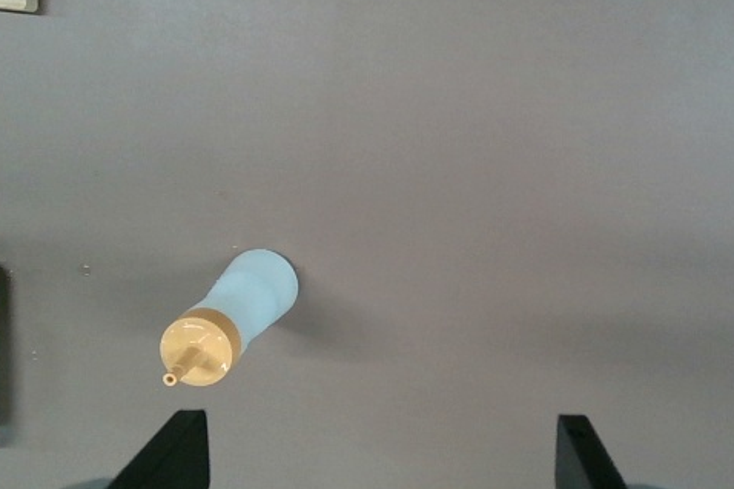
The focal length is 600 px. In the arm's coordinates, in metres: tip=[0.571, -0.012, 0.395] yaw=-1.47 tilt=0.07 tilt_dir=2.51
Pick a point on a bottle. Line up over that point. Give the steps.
Bottle: pixel (204, 342)
Going straight down, the gripper lands at: (429, 204)
Error right in the picture: about -0.153 m
Error up in the picture: about -0.072 m
Picture right, in the arm's axes = (cos(yaw), sin(yaw)) = (cos(-1.47), sin(-1.47)) = (0.101, -0.995)
Picture up, in the arm's axes = (-sin(yaw), cos(yaw)) = (0.995, 0.101)
Move = error right * picture right + error up * picture up = -0.153 * (0.101, -0.995) + (-0.072) * (0.995, 0.101) = (-0.087, 0.145) m
Target = tip + move = (0.571, -0.012) + (-0.087, 0.145) = (0.484, 0.133) m
Length of the move = sqrt((-0.087)^2 + 0.145^2) = 0.169 m
Lined up already (within 0.02 m)? 0.169 >= 0.02, so no
